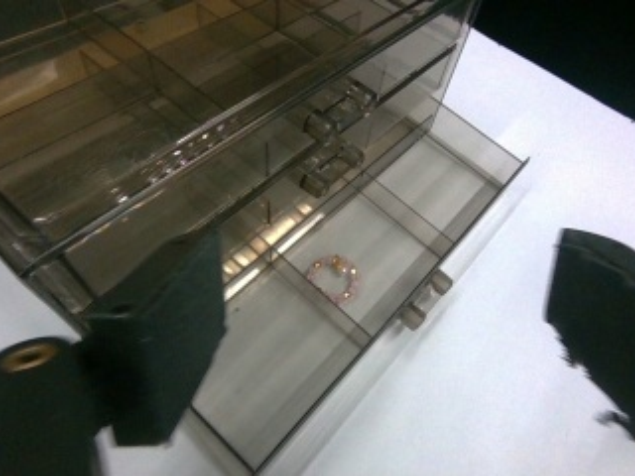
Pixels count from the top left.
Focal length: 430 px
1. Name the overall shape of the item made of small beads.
A round loop
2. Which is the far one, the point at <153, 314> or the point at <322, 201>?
The point at <322, 201>.
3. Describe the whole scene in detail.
A smoky, see-through plastic organizer sits on a white surface, with its lowest visible drawer pulled open. The drawer is split into compartments by dividers, and a small pink and gold beaded bracelet lies in the middle one. Dark gripper fingers show at the left and right edges, and the top right corner of the background is black.
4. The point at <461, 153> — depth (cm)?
Approx. 27 cm.
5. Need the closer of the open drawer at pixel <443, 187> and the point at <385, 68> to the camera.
The point at <385, 68>.
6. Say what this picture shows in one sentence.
A clear, tinted plastic organizer on a white surface has a drawer open with a small beaded bracelet inside, seen between dark gripper fingers.
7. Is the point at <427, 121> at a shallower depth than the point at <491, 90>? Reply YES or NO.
YES.
